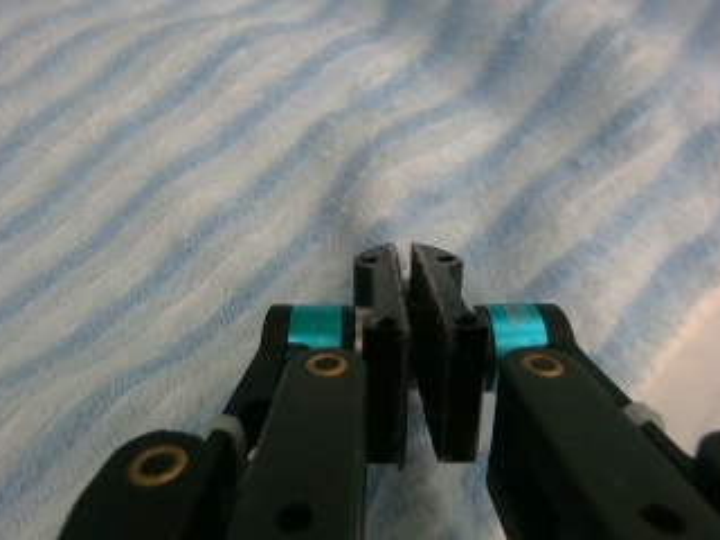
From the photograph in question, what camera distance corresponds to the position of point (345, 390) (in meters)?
0.063

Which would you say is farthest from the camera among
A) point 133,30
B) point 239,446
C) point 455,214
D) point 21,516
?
point 133,30

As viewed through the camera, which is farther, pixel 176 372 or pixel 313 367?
pixel 176 372

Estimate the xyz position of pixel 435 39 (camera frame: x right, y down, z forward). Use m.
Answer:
(0.024, -0.073, 0.154)

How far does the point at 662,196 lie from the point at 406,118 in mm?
72

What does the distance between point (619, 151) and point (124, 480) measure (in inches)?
5.55

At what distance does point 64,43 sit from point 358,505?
16.6 centimetres

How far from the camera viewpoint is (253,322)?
0.369 ft

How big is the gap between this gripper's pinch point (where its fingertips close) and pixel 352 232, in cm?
2.1

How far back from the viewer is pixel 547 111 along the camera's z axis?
14.2 centimetres

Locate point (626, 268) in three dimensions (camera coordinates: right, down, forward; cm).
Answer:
(6.6, 0.0, 12.1)

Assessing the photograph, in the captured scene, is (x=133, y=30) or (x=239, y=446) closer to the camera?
(x=239, y=446)

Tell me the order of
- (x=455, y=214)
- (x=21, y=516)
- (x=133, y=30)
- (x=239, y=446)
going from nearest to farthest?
1. (x=239, y=446)
2. (x=21, y=516)
3. (x=455, y=214)
4. (x=133, y=30)

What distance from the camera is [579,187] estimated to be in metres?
0.131

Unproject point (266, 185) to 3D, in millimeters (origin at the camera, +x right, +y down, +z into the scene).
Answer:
(-25, -22, 129)

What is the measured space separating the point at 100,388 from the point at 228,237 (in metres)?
0.045

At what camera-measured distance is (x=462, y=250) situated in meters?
0.122

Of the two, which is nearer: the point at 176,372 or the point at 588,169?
the point at 176,372

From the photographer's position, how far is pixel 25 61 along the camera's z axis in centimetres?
14.6

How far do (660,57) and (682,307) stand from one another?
0.280 ft

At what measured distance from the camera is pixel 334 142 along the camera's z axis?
0.135m

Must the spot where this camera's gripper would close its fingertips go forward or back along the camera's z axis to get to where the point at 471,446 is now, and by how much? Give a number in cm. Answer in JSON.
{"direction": "back", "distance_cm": 3.3}

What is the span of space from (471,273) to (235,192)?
64 millimetres

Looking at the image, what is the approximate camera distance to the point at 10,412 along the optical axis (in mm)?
102

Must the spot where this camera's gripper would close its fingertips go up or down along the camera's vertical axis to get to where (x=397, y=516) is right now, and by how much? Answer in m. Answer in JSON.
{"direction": "down", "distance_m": 0.039}

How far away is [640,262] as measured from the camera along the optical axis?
0.400ft

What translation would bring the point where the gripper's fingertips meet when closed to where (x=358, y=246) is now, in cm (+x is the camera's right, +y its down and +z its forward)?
(-0.7, -1.2, 0.9)
